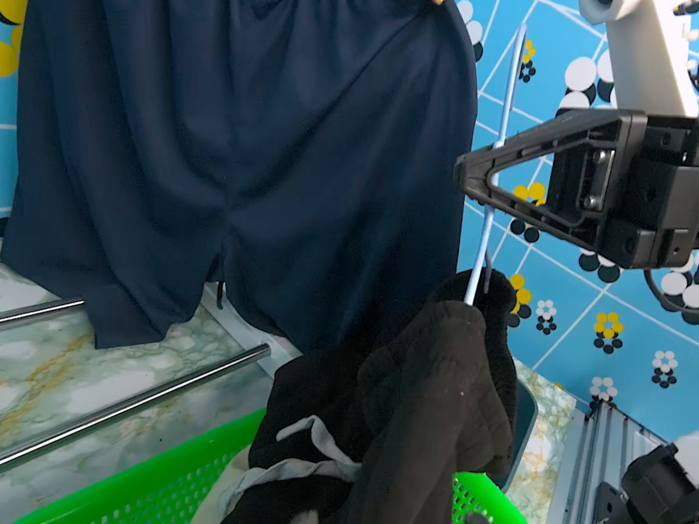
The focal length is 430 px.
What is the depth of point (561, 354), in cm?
83.1
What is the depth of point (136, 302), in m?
0.519
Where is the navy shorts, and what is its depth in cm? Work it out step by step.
Location: (246, 104)
Opposite edges: (17, 133), (470, 141)
Span in pixels = √((470 - 17)² + (141 - 133)²) = 453 px
Real span ≈ 46.4 cm
Distance from the camera = focal length · real span / span in pixels = 430 · 46.4 / 453 = 44.0 cm
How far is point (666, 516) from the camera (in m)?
0.448
